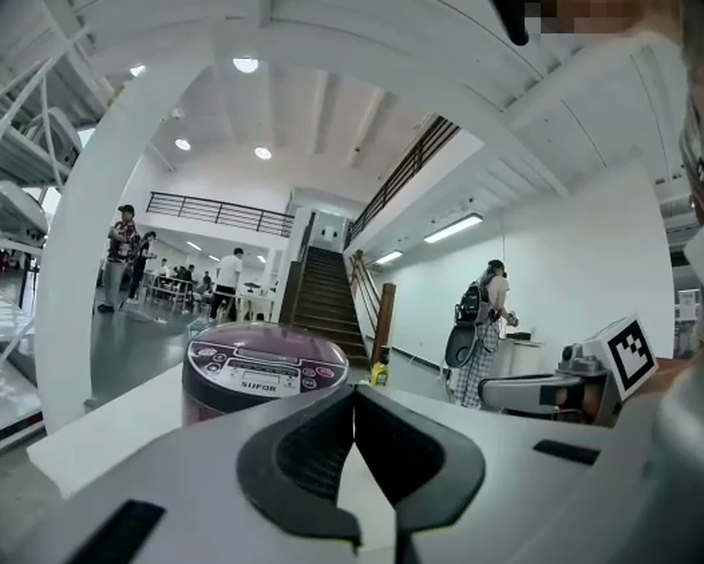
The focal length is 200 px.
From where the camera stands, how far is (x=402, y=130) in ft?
17.33

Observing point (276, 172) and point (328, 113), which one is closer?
point (328, 113)

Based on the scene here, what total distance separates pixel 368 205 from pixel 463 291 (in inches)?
137.58

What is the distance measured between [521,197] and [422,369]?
313.3 cm

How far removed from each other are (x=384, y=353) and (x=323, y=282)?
414.0cm

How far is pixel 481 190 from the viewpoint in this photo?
7.662ft

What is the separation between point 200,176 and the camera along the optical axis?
579.1 cm

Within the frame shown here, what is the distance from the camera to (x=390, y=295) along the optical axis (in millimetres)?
2941

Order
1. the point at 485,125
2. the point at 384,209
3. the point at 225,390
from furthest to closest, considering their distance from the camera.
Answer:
the point at 384,209 → the point at 485,125 → the point at 225,390

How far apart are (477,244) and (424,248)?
61.55 inches

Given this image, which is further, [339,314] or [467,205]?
[339,314]

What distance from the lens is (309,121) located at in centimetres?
534.4

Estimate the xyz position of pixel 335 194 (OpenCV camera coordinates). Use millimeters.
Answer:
(-622, -3260, 7210)

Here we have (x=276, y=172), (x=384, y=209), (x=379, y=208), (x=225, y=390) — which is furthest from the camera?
(x=276, y=172)

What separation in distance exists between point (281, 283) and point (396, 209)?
216.4 centimetres

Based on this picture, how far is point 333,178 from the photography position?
23.321 feet

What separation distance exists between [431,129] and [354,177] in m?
4.92

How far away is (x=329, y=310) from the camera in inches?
151.34

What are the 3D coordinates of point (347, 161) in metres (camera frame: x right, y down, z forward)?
(-0.169, -4.505, 6.916)

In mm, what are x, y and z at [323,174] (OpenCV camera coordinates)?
(-1067, -4007, 7012)

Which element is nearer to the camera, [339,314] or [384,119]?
[339,314]

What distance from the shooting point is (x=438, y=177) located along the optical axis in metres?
2.15

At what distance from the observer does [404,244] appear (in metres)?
4.85
